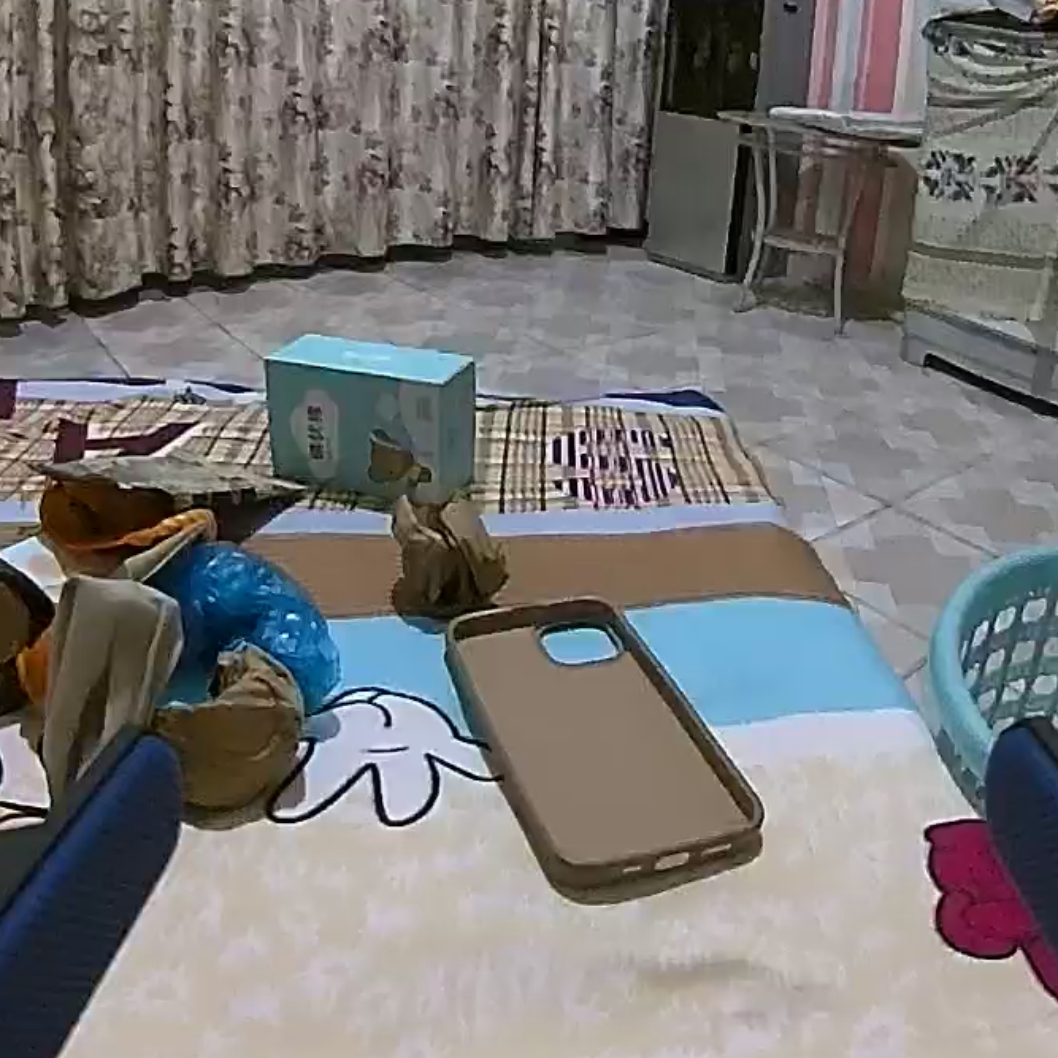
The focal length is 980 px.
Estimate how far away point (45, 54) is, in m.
2.02
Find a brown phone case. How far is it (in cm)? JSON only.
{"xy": [622, 789], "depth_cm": 32.1}
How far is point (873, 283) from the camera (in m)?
2.79
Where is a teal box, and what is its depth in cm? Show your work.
Pixel: (357, 417)
Opposite edges: (269, 405), (473, 433)
Apparent span = sqrt((473 - 269)**2 + (433 - 405)**2) = 206 px
True span ~ 11.6 cm
Depth = focal length * true span / apparent span = 980 * 11.6 / 206 = 55.2 cm
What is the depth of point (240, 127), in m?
2.48
